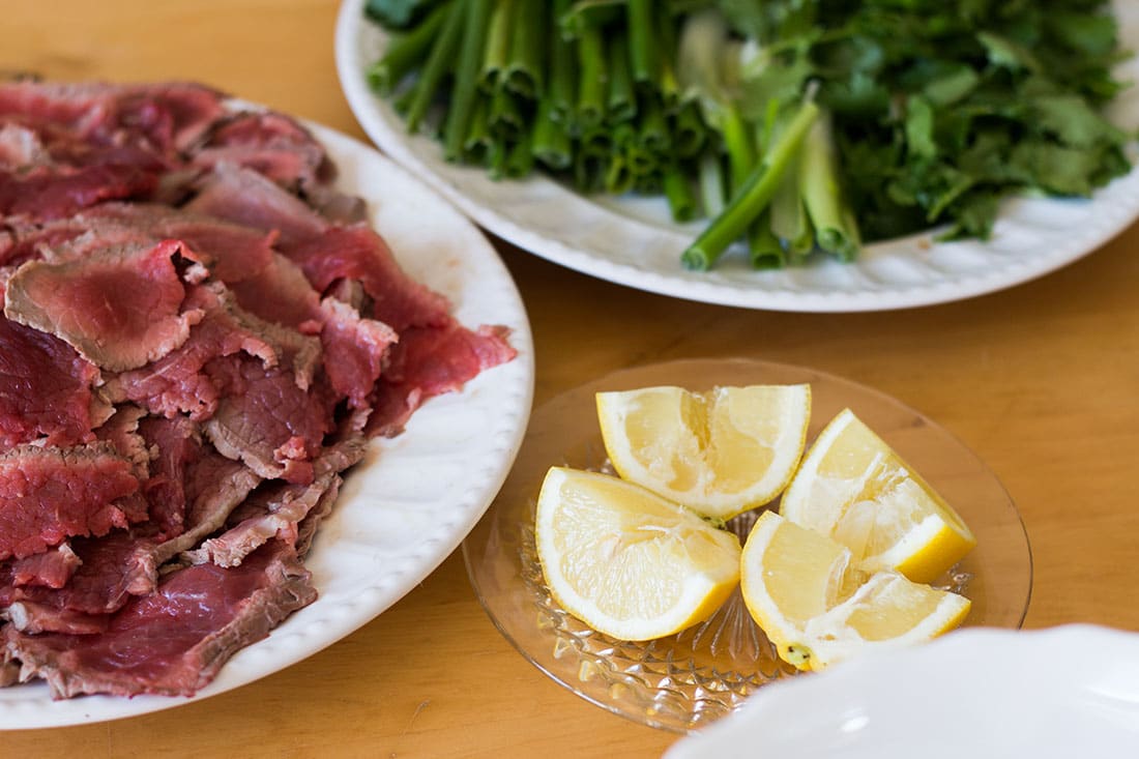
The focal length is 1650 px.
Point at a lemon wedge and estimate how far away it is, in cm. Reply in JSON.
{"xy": [834, 599], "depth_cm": 45.5}
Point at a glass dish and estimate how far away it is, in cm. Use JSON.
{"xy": [731, 633], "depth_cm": 47.3}
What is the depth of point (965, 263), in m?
0.616
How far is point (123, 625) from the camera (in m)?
0.456
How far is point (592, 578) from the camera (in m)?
0.469
